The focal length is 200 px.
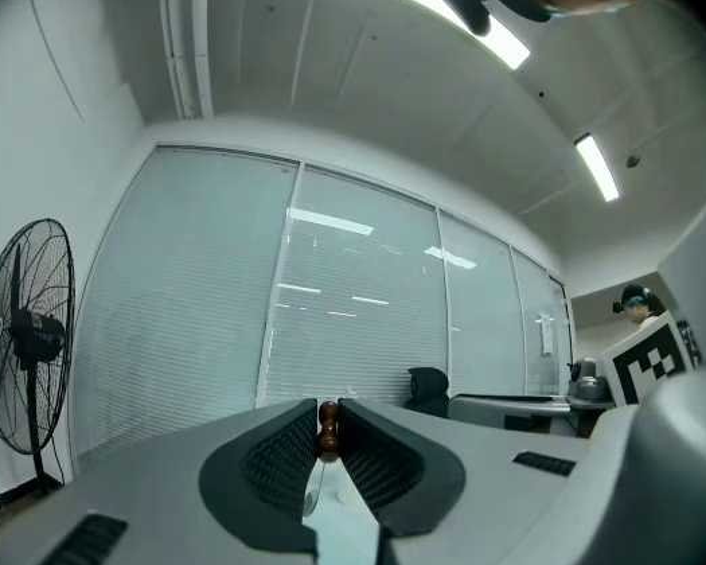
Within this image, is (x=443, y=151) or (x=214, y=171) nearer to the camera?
(x=214, y=171)

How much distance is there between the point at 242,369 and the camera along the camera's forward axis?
0.79 m

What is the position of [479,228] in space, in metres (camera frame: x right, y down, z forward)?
(1.236, -0.543, 1.830)

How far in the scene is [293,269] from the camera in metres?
1.03

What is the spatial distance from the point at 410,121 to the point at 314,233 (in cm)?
207.2

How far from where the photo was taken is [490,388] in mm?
1303

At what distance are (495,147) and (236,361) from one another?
349.9 cm

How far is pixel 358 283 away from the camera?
114.4cm

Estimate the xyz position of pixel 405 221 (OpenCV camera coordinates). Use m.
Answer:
(0.385, -0.449, 1.457)

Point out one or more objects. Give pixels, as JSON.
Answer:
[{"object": "thin spoon", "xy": [330, 429]}]

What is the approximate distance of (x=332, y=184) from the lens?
1319 millimetres

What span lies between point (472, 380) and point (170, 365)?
1.82 metres

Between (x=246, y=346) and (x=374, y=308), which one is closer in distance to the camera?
(x=246, y=346)

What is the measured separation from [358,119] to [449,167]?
43.28 inches

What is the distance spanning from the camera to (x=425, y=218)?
156.1 centimetres

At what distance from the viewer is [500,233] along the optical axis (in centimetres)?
203.0

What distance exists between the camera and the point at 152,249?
770 millimetres

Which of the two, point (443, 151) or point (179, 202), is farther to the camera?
point (443, 151)
